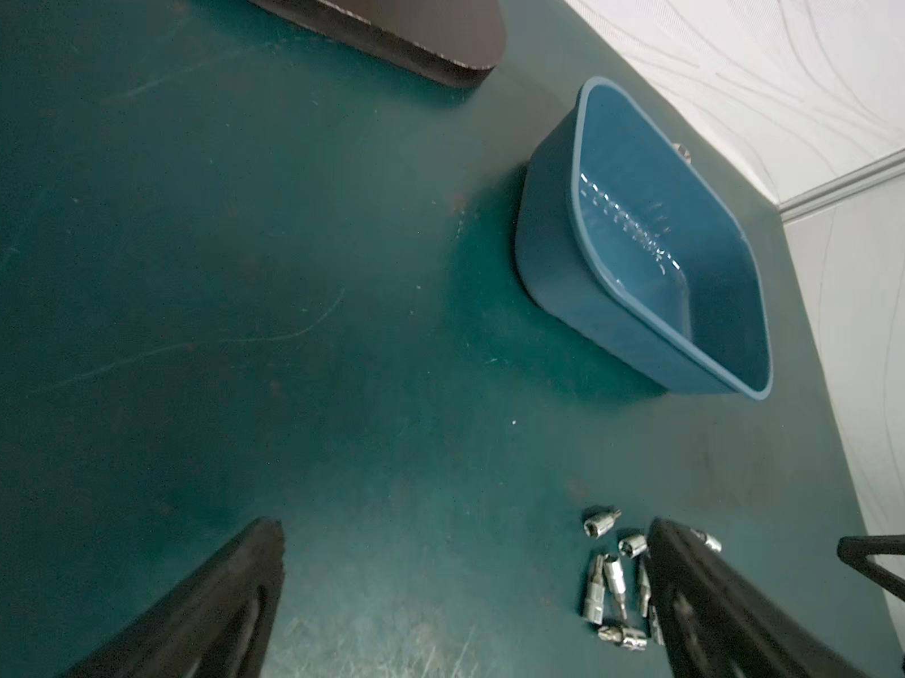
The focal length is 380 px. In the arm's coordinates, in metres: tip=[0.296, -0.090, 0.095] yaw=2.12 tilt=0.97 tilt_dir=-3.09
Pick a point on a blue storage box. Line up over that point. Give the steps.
Blue storage box: at (636, 262)
Spot straight below the gripper: (355, 517)
Gap right in the picture ≈ 0.232 m
Gap up in the picture ≈ 0.180 m
Picture right, in the arm's axes = (cos(yaw), sin(yaw)) = (cos(2.12), sin(2.12)) = (-0.522, 0.853)
Picture up, in the arm's axes = (-sin(yaw), cos(yaw)) = (-0.853, -0.522)
Move = gap right × picture right + gap up × picture up = 0.232 × (-0.522, 0.853) + 0.180 × (-0.853, -0.522) = (-0.275, 0.104) m
New position = tip + move = (0.296, -0.090) + (-0.275, 0.104) = (0.021, 0.014) m
Length of the move = √((-0.275)² + 0.104²) = 0.294 m
Lined up already (within 0.02 m)? 0.294 ≥ 0.02, so no
